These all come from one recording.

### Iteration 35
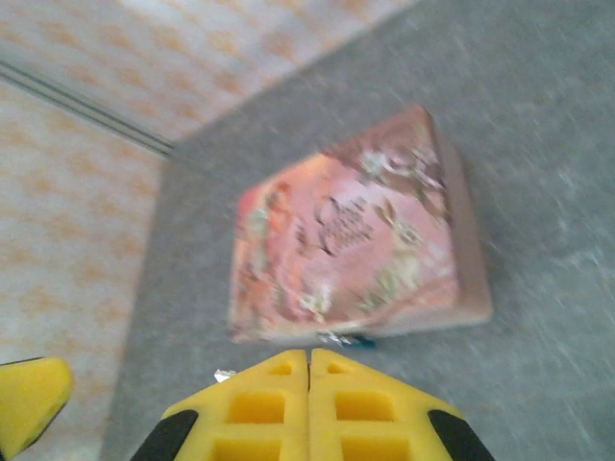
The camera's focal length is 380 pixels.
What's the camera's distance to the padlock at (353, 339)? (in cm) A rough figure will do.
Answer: roughly 34 cm
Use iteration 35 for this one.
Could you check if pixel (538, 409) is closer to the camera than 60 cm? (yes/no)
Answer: yes

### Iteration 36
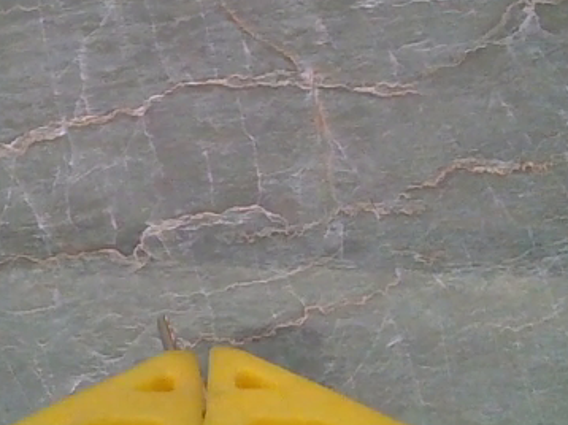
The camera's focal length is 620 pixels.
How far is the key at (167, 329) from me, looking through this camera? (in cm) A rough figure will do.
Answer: roughly 16 cm
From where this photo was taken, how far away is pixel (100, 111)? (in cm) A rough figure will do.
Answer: roughly 18 cm
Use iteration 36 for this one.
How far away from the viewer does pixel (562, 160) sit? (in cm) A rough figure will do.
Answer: roughly 18 cm

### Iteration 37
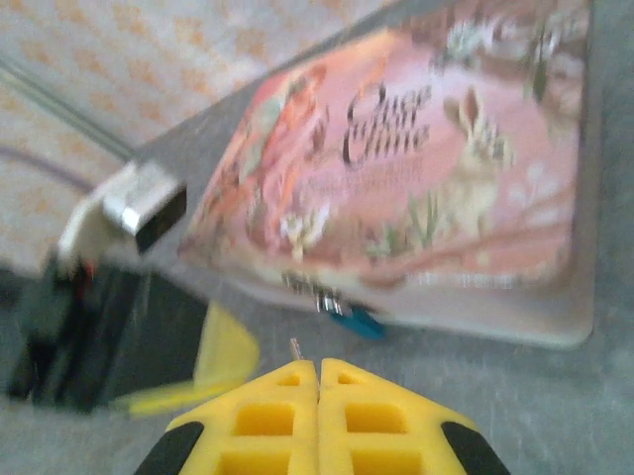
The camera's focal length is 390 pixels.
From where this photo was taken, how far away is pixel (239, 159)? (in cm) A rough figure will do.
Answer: roughly 29 cm
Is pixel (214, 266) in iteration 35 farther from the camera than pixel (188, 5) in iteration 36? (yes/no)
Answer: yes
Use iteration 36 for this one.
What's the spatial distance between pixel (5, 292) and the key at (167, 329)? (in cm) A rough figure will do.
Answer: roughly 5 cm
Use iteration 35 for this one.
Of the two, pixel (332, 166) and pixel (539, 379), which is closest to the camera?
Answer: pixel (539, 379)
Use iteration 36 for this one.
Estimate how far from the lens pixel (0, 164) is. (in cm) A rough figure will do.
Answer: roughly 17 cm
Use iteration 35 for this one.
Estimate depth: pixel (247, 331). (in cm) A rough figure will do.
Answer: roughly 37 cm
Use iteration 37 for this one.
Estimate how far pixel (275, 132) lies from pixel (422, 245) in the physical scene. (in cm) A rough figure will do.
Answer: roughly 16 cm
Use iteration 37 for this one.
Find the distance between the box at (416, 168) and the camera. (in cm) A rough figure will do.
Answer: roughly 18 cm
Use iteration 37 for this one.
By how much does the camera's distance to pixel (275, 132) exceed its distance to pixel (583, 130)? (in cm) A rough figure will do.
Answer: roughly 14 cm
